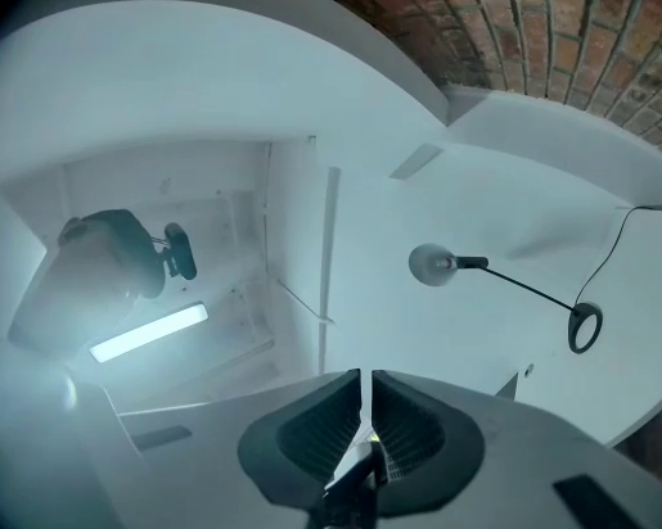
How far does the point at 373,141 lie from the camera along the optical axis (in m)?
0.716

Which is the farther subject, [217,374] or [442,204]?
[217,374]

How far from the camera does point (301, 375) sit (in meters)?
2.446

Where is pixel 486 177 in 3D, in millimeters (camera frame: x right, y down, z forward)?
(542, -324, 529)

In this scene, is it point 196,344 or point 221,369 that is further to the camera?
point 221,369

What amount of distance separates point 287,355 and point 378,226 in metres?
2.364

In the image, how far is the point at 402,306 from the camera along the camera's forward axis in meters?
0.967

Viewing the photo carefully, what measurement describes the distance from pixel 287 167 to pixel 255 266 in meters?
1.125

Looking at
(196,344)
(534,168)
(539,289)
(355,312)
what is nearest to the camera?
(534,168)

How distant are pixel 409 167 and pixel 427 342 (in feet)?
2.792

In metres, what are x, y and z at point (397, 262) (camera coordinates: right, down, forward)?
(0.334, -0.011, 0.935)

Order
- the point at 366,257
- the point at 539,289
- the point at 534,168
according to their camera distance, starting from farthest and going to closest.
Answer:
the point at 366,257 > the point at 539,289 > the point at 534,168

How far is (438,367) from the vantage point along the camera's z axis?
858mm

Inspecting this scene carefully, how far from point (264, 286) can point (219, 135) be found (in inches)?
65.10

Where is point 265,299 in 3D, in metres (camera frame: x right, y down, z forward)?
(-0.847, 0.446, 2.478)

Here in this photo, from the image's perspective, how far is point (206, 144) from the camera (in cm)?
128.6

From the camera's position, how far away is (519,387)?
0.447 m

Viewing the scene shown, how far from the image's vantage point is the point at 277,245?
6.089 feet

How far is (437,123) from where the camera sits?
0.476m

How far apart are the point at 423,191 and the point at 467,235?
0.264m

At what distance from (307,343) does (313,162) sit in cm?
163.5

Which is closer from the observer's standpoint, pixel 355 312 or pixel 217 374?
pixel 355 312

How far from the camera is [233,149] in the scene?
4.712 ft
